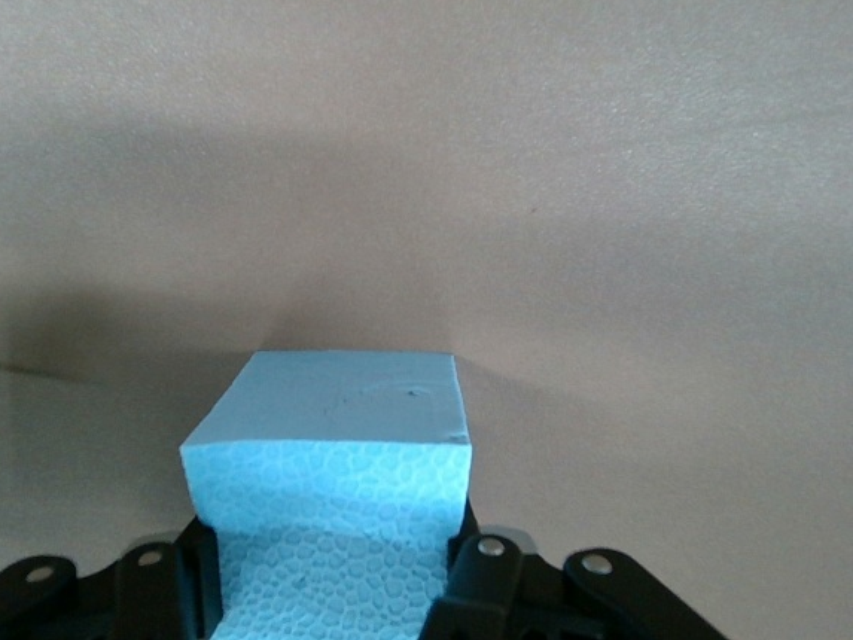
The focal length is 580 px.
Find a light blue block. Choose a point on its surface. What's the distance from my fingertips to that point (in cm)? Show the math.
Where the fingertips would meet: pixel (342, 496), depth ~ 16.4 cm
Light blue block: pixel (328, 462), depth ~ 11.5 cm
Ahead = object depth - fingertip depth = 11.5 - 16.4 = -4.9 cm
Right of the fingertips ~ 0.0 cm
Down from the fingertips ~ -2.5 cm
Straight-line distance = sqrt(ahead**2 + right**2 + down**2) = sqrt((-4.9)**2 + 0.0**2 + (-2.5)**2) = 5.5 cm
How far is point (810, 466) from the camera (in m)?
0.175
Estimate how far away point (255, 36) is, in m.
0.153
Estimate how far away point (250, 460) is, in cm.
11.6
